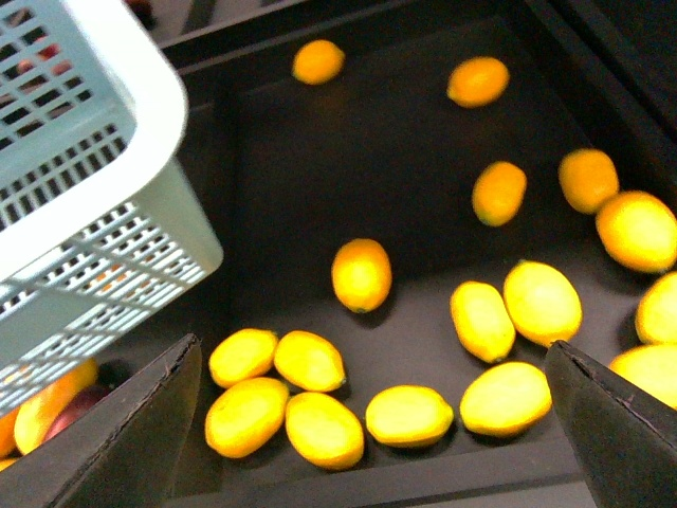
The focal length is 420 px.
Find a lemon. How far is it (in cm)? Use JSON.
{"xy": [509, 397], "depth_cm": 32.3}
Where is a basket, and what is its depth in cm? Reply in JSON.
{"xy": [107, 235], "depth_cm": 19.1}
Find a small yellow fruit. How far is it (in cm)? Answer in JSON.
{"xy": [636, 224], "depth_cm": 37.7}
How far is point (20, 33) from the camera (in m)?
0.31
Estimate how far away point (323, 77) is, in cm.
70.9
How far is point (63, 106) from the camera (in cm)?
36.2
